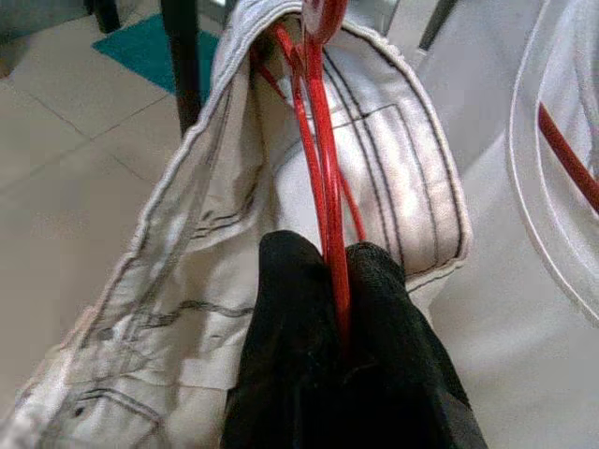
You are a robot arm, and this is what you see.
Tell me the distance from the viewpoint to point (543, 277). 21.3 centimeters
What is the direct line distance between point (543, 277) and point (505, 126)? 9.3 centimeters
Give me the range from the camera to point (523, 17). 21.9 centimeters
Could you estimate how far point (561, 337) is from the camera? 20.9 centimeters
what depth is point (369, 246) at 8.6 centimeters
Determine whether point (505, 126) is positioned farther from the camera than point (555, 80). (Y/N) Y
